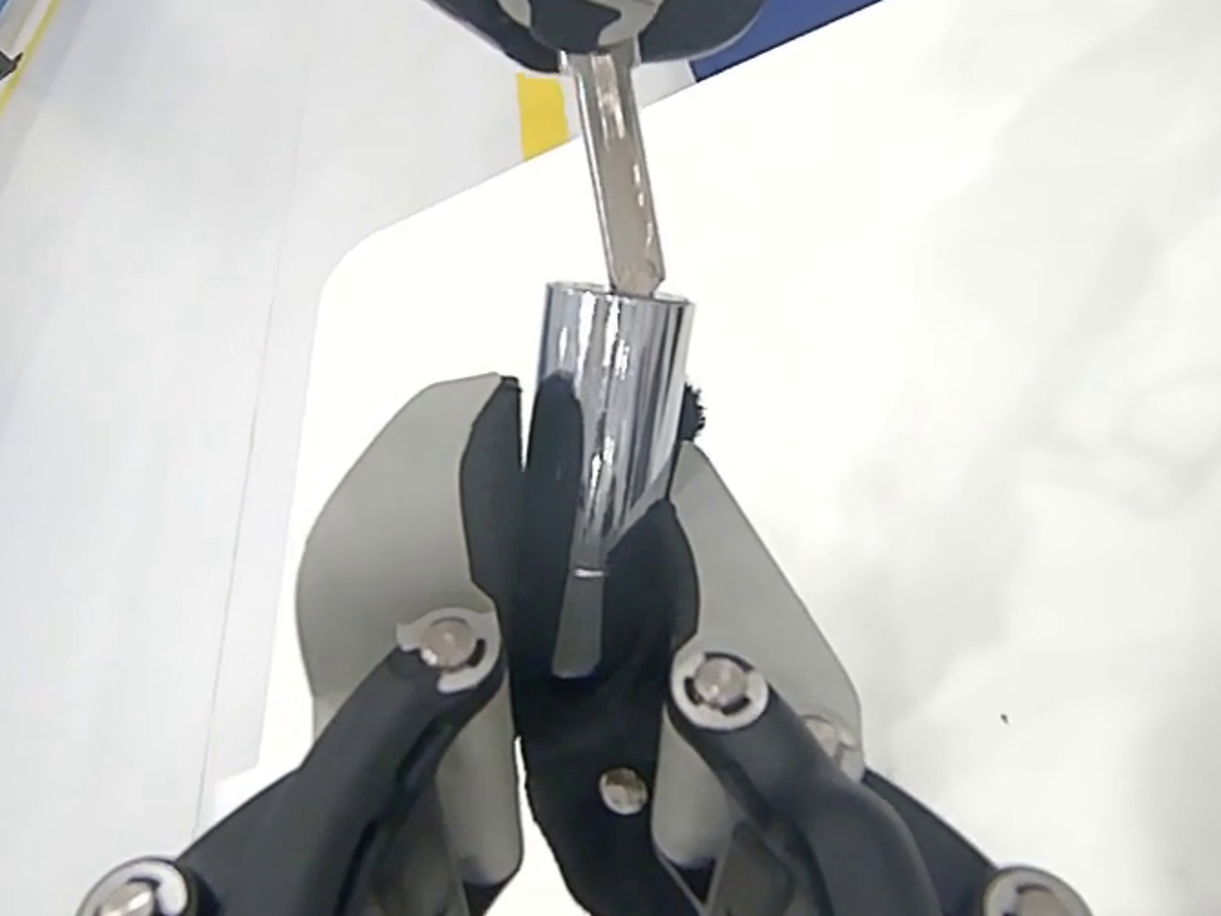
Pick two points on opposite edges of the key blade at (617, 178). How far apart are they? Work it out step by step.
Physical span ≈ 3.0 cm
Edges: (599, 57), (636, 296)
Span in the image = √((636 − 599)² + (296 − 57)²) = 242 px
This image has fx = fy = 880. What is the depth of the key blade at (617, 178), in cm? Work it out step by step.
Distance from the camera = focal length × physical span ÷ span in the image = 880 × 3.0 ÷ 242 = 10.9 cm
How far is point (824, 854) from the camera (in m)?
0.074
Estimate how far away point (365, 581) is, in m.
0.099
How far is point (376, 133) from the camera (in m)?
2.007
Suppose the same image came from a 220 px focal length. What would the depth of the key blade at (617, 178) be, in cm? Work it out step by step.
Distance from the camera = focal length × physical span ÷ span in the image = 220 × 3.0 ÷ 242 = 2.7 cm
